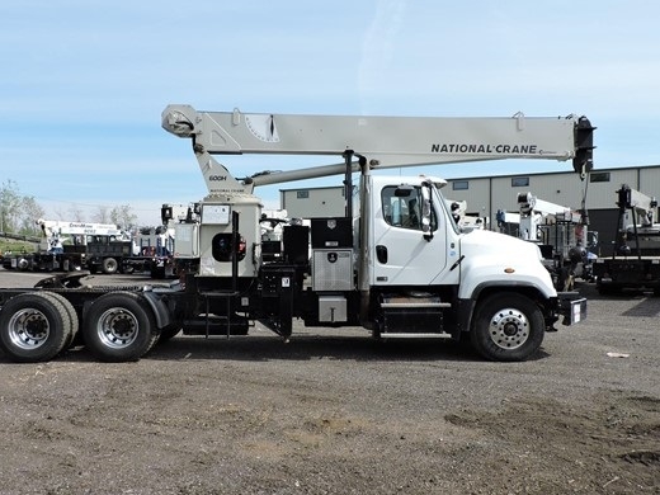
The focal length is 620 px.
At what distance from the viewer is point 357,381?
25.1ft

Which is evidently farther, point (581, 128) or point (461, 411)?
point (581, 128)

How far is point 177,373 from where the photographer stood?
315 inches

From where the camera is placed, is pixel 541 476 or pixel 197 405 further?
pixel 197 405

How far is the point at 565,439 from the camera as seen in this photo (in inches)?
212

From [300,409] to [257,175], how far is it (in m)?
4.79

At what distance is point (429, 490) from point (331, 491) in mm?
682

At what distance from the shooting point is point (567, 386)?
7.45 metres

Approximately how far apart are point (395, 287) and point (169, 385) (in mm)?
3724

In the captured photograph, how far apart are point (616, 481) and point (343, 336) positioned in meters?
7.14

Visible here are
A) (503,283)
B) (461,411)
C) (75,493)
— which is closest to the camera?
(75,493)

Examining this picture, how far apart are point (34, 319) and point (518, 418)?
6722 mm

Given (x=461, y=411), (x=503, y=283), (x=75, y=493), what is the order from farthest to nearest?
1. (x=503, y=283)
2. (x=461, y=411)
3. (x=75, y=493)

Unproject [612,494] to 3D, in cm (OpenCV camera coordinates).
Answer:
(193, 169, 425)

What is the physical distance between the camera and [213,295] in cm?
926

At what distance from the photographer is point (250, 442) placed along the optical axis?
209 inches

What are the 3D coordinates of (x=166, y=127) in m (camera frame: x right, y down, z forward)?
(-2.60, -1.91, 9.78)

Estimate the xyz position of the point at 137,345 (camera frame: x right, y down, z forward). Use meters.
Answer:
(-2.77, 1.41, 8.74)

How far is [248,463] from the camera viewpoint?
4.79 m

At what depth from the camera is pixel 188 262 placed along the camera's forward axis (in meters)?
9.51

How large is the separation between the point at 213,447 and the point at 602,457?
315cm

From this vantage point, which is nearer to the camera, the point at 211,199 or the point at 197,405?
the point at 197,405

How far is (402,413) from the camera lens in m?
6.22
